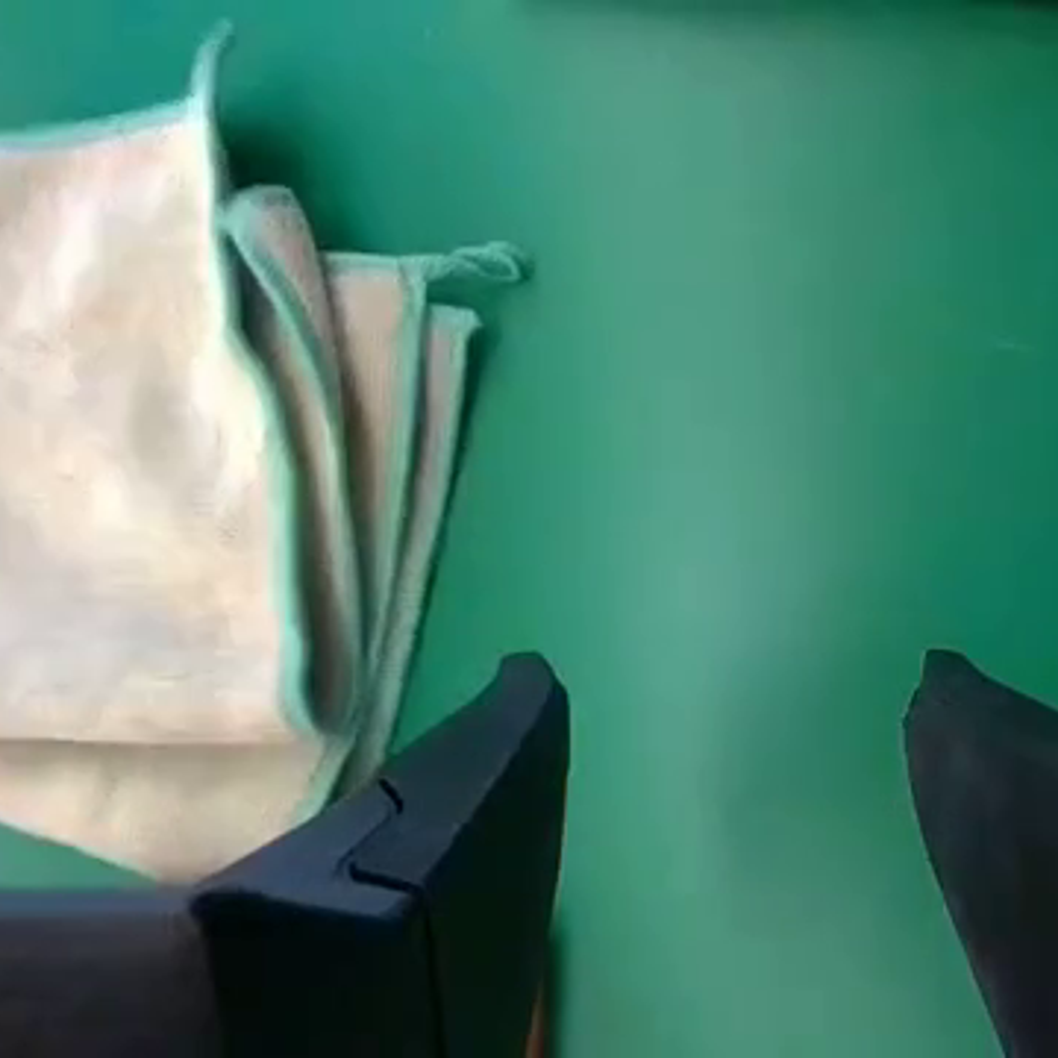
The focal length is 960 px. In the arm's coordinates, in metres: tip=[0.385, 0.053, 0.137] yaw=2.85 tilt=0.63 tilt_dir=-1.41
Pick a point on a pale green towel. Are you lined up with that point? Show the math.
Pale green towel: at (80, 530)
Spot straight below the gripper: (857, 725)
Error right in the picture ~ -0.210 m
Error up in the picture ~ 0.056 m
Picture right, in the arm's axes = (cos(yaw), sin(yaw)) = (cos(2.85), sin(2.85)) = (-0.958, 0.287)
Picture up, in the arm's axes = (-sin(yaw), cos(yaw)) = (-0.287, -0.958)
Move = error right * picture right + error up * picture up = -0.210 * (-0.958, 0.287) + 0.056 * (-0.287, -0.958) = (0.185, -0.114) m
Goal = tip + move = (0.385, 0.053) + (0.185, -0.114) = (0.570, -0.061) m
Length of the move = sqrt(0.185**2 + (-0.114)**2) = 0.217 m
Lined up (within 0.02 m)? 0.217 >= 0.02, so no
